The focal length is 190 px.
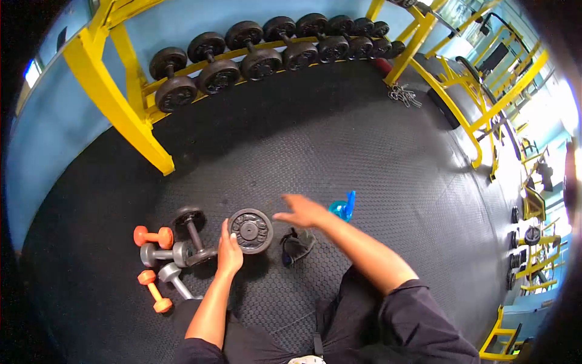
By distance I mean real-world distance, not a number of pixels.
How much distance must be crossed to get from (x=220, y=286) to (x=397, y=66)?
1516 millimetres

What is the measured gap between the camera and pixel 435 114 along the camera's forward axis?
3.763 feet

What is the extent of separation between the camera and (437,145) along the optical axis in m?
1.022

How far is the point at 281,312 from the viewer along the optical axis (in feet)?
1.964

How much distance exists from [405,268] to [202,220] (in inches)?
25.97

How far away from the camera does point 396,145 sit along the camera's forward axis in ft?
3.051

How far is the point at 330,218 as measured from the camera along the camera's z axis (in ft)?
1.387

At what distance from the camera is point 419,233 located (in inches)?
30.76

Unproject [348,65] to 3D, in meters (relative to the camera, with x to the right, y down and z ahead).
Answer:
(0.321, -0.682, 0.884)

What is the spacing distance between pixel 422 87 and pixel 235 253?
175.9 centimetres

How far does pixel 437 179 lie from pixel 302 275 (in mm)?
1002

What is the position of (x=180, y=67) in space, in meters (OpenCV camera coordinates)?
(-0.436, -0.455, 0.523)

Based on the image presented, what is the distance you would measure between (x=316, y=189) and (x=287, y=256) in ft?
0.984

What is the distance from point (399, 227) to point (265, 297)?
67.4cm

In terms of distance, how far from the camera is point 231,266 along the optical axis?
417mm

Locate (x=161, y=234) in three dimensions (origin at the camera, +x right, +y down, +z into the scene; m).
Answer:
(-0.474, 0.184, 0.538)

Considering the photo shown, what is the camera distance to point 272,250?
0.671 m

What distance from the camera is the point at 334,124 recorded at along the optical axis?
0.907 metres
